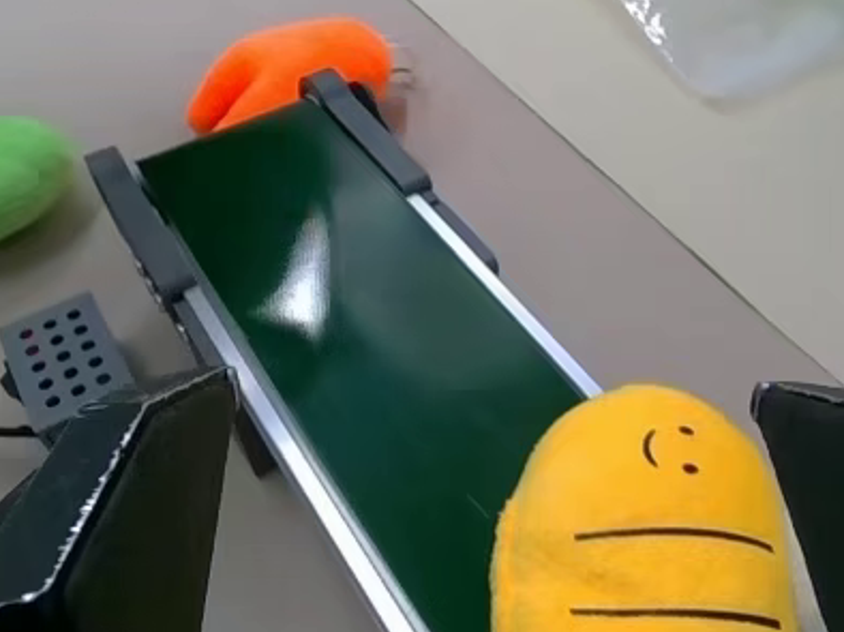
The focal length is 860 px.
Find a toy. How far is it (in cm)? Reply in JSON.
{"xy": [643, 581], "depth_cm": 16.6}
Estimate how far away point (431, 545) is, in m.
0.233
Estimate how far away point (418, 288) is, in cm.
29.7
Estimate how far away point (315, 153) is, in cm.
34.5
